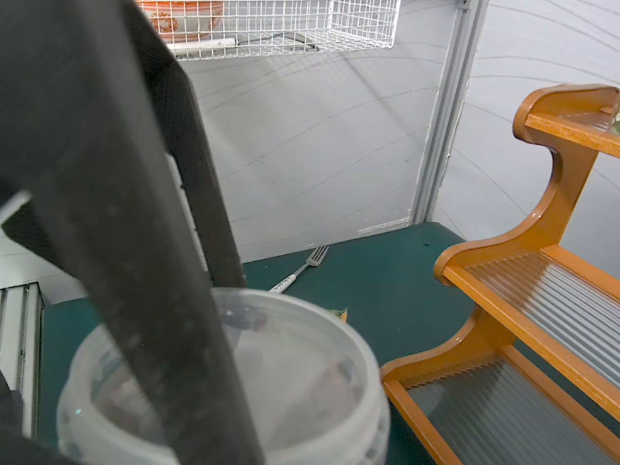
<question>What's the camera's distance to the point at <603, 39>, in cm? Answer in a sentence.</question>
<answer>The point at <603, 39> is at a depth of 64.6 cm.</answer>
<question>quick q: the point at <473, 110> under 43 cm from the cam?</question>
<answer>No.</answer>
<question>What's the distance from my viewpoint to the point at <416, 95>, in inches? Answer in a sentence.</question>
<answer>From the lens, the point at <416, 95> is about 30.7 in away.</answer>
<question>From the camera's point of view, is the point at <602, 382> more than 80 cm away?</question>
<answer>No.</answer>
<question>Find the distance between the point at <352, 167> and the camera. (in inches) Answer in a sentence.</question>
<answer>The distance between the lens and the point at <352, 167> is 30.4 in.</answer>
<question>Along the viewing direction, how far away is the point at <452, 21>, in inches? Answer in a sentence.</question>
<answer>From the lens, the point at <452, 21> is about 29.9 in away.</answer>
